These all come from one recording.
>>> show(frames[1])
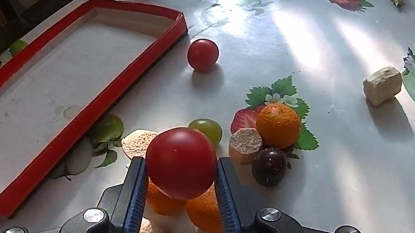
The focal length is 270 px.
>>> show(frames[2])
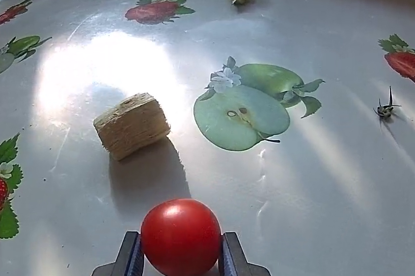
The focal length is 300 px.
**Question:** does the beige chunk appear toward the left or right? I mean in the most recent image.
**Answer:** Left

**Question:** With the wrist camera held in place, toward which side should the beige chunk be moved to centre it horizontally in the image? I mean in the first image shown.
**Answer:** Left

